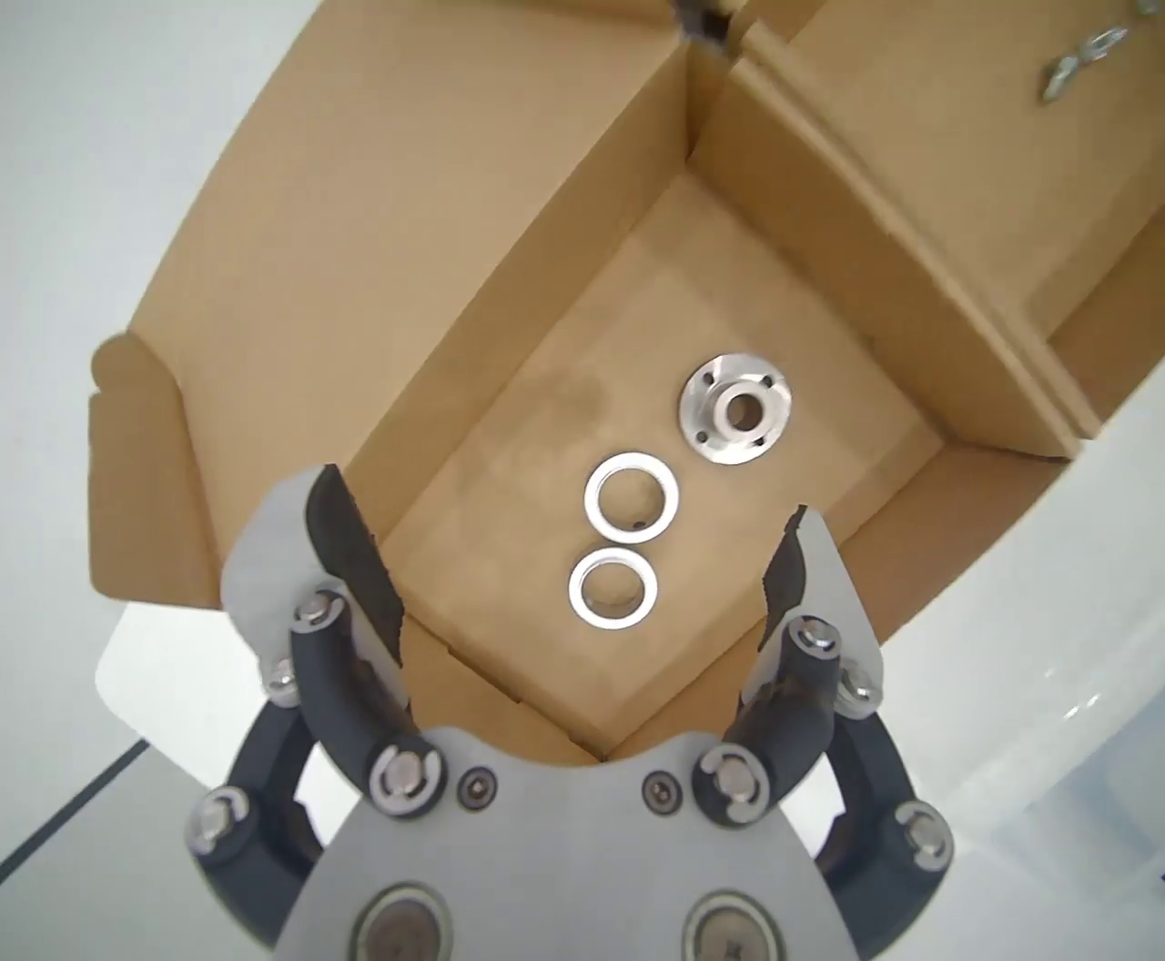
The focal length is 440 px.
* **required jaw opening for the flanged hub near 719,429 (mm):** 57
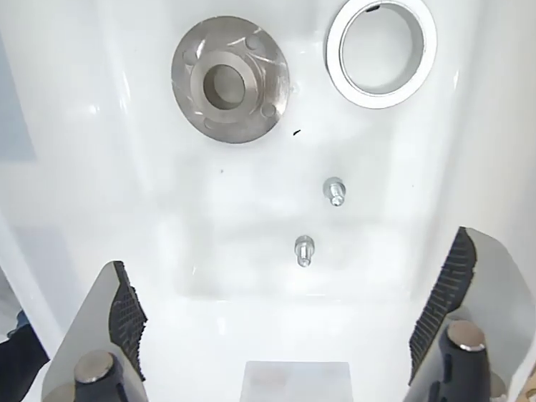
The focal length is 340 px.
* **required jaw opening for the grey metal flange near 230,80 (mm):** 54
